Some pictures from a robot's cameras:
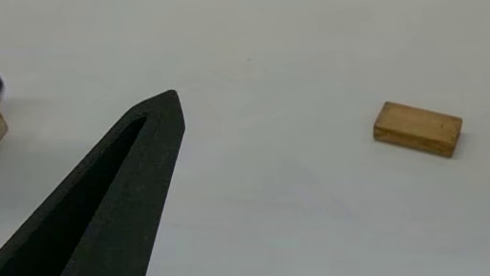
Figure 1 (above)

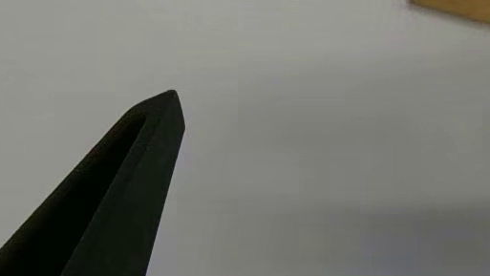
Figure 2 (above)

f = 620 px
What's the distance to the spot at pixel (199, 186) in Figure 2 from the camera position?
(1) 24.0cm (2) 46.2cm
(1)
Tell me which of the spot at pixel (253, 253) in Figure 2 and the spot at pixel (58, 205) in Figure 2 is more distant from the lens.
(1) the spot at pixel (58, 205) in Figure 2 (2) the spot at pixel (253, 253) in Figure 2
(2)
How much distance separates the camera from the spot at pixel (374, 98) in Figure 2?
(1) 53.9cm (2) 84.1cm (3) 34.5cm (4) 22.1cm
(4)
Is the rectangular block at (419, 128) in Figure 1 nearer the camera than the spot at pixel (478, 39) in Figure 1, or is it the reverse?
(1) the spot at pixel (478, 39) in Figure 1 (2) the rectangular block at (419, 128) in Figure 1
(2)
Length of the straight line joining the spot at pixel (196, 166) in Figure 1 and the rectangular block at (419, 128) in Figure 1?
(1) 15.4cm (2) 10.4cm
(1)
